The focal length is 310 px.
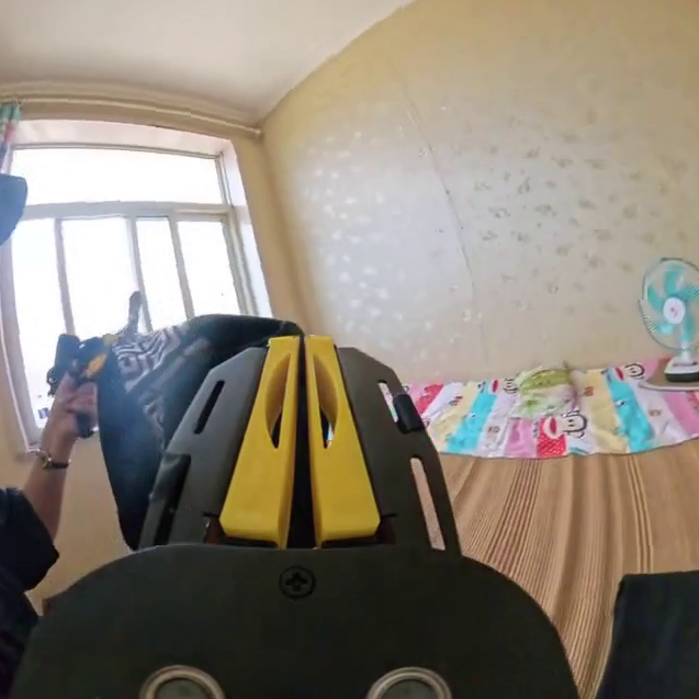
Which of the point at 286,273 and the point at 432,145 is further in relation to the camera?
the point at 286,273

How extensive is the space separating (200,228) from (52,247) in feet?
3.532

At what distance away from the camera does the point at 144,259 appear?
1.701 m

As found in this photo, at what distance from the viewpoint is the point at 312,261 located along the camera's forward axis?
210.6cm

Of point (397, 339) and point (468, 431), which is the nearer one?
point (468, 431)

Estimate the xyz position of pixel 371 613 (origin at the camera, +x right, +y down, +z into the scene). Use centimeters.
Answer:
(0.6, 4.4, 4.1)

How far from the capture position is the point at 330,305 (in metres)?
2.101

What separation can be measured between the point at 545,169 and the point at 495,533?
1431 millimetres

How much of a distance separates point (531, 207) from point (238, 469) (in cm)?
159.6

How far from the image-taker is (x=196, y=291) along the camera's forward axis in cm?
197.1

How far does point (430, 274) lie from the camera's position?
5.334 ft

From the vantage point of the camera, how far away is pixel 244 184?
201.9 cm

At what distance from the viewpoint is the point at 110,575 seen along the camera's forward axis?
36 mm

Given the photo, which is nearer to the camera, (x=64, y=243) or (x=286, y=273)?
(x=64, y=243)

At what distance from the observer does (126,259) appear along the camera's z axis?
1.614m

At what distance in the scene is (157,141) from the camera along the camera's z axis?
5.515 feet

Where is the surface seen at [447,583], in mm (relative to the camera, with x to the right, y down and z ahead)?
(20, 42, 46)

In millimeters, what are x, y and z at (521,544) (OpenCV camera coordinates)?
(378, 401, 527)

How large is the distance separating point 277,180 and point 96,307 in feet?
5.231

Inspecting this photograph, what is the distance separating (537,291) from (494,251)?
27.6 centimetres

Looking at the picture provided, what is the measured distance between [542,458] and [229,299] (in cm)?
211.1
